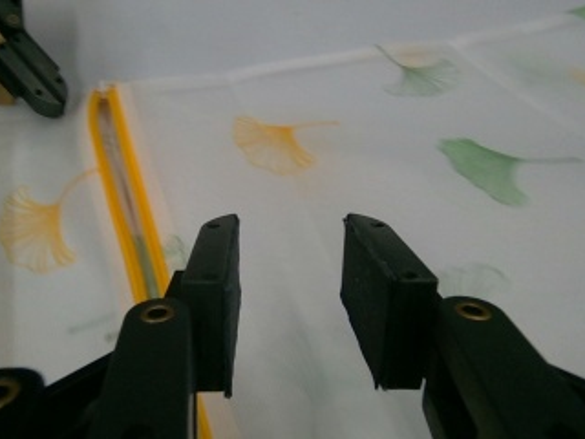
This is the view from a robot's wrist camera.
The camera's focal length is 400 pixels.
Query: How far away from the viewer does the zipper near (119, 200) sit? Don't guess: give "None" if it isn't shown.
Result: about 18.3 cm
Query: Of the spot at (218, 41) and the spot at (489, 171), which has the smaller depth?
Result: the spot at (489, 171)
